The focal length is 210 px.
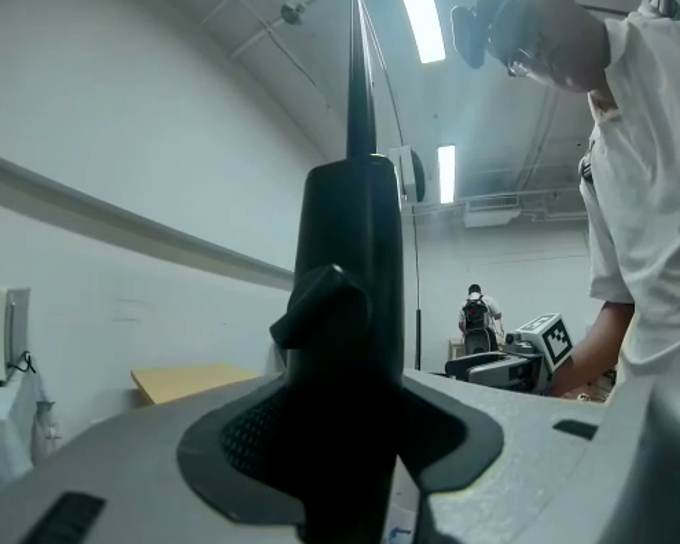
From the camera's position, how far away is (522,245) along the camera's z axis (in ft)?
11.092

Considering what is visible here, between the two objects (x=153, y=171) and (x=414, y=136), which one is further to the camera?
(x=414, y=136)

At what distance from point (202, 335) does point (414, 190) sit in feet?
4.737

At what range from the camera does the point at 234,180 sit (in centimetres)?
138.6

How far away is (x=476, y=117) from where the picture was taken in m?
1.992

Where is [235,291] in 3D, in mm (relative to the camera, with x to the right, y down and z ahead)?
(-779, 151, 1451)

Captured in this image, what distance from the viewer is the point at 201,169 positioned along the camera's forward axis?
1137mm

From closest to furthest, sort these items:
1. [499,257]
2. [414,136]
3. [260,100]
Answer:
[260,100]
[414,136]
[499,257]

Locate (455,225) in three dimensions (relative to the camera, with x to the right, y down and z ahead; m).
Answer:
(2.485, -0.985, 4.095)

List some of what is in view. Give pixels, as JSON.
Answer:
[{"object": "knob", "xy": [323, 311]}, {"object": "black post", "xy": [355, 331]}]

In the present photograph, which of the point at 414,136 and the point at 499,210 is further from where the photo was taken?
the point at 499,210

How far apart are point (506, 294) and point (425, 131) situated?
3255mm

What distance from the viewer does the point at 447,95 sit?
5.857 feet

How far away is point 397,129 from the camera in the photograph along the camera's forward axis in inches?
92.80

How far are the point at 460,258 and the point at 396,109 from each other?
3085 millimetres

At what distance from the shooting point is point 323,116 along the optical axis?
1.981m

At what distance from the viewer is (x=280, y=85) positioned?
5.174 ft

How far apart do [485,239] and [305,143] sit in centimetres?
383.0
